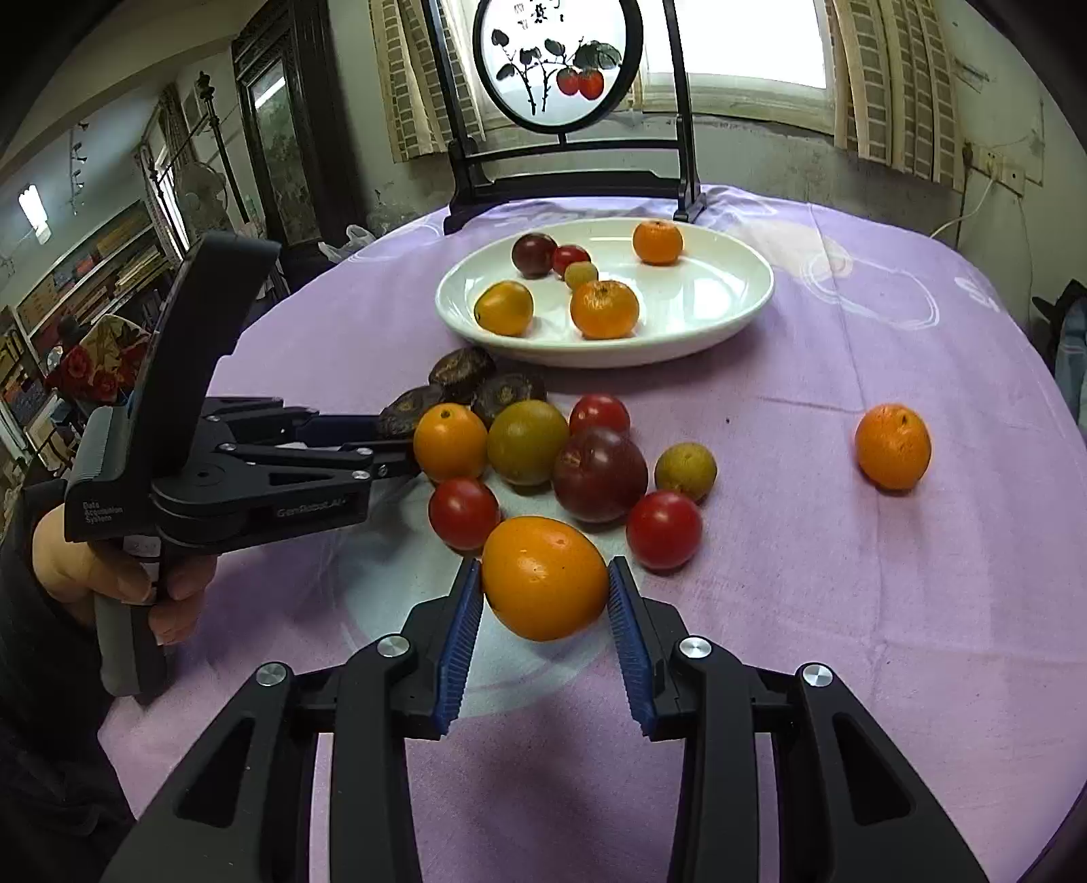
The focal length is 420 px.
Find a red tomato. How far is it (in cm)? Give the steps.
Position in the image: (666, 522)
Endpoints: (664, 491), (664, 570)
Size in pixels = 570 − 491 = 79 px
Real size ≈ 2.9 cm
Depth = focal length × real size ÷ size in pixels = 420 × 2.9 ÷ 79 = 15.4 cm
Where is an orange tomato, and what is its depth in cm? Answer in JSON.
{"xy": [545, 577], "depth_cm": 10.6}
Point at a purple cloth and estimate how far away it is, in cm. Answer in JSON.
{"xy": [888, 602], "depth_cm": 12.0}
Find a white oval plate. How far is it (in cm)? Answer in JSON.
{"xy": [696, 301], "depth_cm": 27.7}
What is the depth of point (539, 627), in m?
0.105
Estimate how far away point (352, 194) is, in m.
1.283
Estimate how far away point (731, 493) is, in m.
0.175
